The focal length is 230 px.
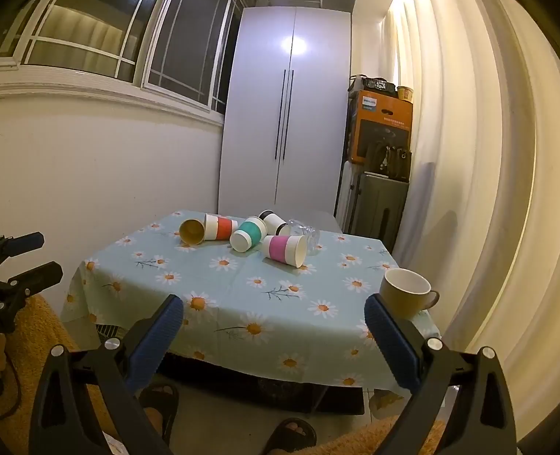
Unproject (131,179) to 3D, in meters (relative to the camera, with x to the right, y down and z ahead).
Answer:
(-0.699, -0.236, 0.885)

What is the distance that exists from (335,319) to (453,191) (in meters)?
0.985

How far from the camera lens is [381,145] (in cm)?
125.3

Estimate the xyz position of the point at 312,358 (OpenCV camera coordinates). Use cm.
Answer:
(5.9, 22.8, 34.2)

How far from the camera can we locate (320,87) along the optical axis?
1571 millimetres

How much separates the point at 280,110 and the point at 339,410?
1.914m

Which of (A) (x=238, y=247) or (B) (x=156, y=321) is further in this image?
(A) (x=238, y=247)

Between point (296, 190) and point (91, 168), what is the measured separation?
4.952 ft

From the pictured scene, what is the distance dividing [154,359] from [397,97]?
1.802 m

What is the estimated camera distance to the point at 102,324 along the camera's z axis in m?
0.388

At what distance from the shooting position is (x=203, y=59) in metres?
1.250

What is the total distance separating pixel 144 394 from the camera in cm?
42.1

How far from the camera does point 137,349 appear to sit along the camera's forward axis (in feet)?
0.203

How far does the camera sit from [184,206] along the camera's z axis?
57.00 inches

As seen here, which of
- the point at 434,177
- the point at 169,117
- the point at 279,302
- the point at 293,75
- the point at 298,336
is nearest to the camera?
the point at 298,336

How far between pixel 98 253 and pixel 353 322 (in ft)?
1.997

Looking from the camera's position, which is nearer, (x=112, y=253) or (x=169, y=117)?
(x=112, y=253)

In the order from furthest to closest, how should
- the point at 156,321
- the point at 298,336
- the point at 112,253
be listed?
the point at 112,253
the point at 298,336
the point at 156,321

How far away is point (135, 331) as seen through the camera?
0.233 feet

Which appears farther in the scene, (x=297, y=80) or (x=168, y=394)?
(x=297, y=80)

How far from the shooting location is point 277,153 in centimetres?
178.5

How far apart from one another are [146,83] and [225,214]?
4.454ft

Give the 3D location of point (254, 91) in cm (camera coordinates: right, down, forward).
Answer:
(-20.7, -115.0, 164.3)
